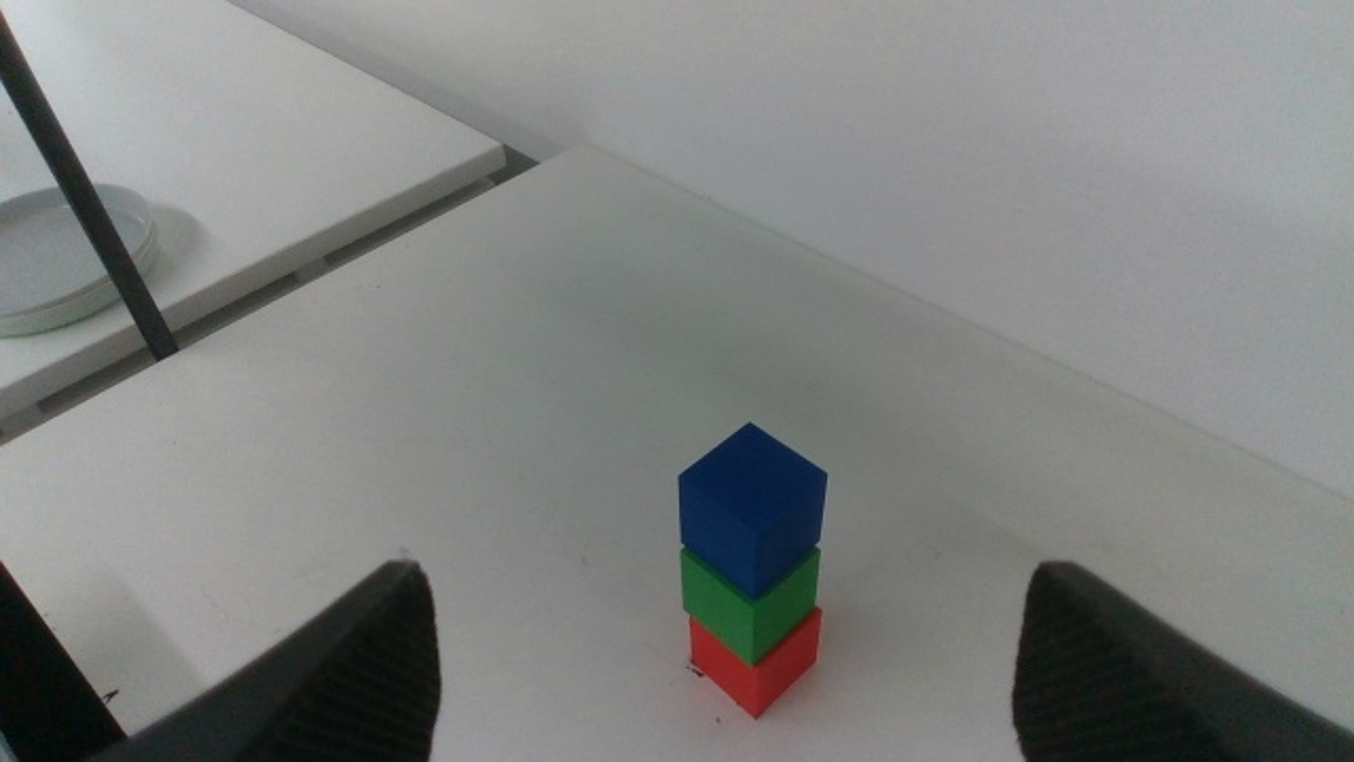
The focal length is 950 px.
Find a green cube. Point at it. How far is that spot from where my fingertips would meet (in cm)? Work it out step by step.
Where the fingertips would meet: at (722, 644), depth ≈ 11.9 cm
Green cube: at (749, 623), depth ≈ 44.8 cm
Forward = object depth - fingertip depth = 44.8 - 11.9 = 32.9 cm
Right of the fingertips ≈ 3.3 cm
Down from the fingertips ≈ 7.9 cm
Total distance = √(forward² + right² + down²) = √(32.9² + 3.3² + 7.9²) = 34.0 cm
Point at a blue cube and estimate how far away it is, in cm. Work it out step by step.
Pixel: (749, 490)
Edge pixels: (704, 458), (803, 557)
Span in pixels = √((803 - 704)² + (557 - 458)²) = 140 px
True span ≈ 6.6 cm
Depth = focal length · true span / span in pixels = 950 · 6.6 / 140 = 44.8 cm
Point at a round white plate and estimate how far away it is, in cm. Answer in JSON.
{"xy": [58, 288], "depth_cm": 77.1}
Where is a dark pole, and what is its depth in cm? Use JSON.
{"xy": [106, 250], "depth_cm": 66.1}
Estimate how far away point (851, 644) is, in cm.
54.0
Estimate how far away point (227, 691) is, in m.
0.086
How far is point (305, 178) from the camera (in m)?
0.918
